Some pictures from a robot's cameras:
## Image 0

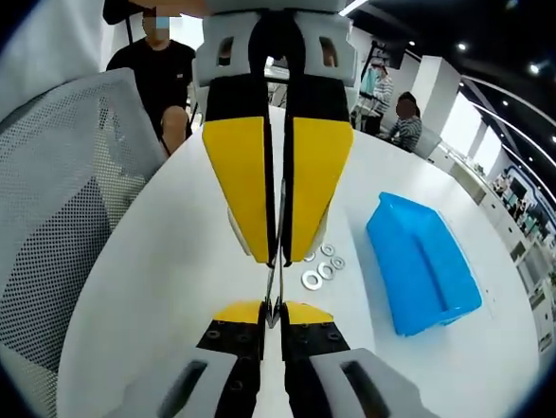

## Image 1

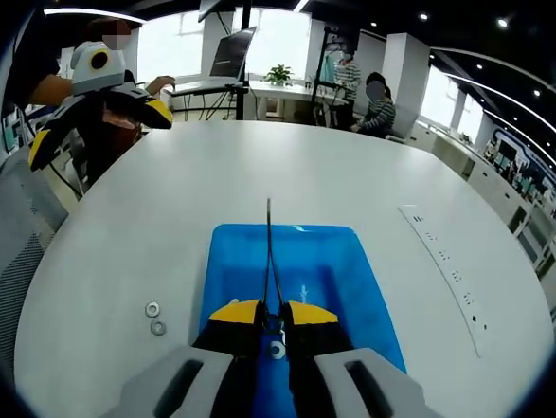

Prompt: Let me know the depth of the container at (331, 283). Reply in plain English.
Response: The z-distance from the camera to the container at (331, 283) is 18.0 cm.

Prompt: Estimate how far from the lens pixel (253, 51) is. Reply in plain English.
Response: Pixel (253, 51) is at a depth of 306.6 cm.

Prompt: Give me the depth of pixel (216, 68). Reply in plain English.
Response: Pixel (216, 68) is at a depth of 73.7 cm.

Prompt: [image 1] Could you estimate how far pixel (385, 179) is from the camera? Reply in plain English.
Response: Measured from the camera, pixel (385, 179) is 38.8 cm away.

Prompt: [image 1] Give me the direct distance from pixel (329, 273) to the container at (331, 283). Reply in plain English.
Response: The distance from pixel (329, 273) to the container at (331, 283) is 1.1 cm.

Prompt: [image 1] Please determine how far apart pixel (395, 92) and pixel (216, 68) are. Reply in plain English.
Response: Taking depth into account, pixel (395, 92) and pixel (216, 68) are 366.7 cm apart.

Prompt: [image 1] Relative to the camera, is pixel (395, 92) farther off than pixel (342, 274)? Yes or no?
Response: yes

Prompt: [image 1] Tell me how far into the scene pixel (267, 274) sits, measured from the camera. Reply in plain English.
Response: The estimated depth of pixel (267, 274) from the camera is 17.8 cm.

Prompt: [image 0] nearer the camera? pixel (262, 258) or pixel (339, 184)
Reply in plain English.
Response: The nearer to the camera, of pixel (262, 258) and pixel (339, 184), is pixel (262, 258).

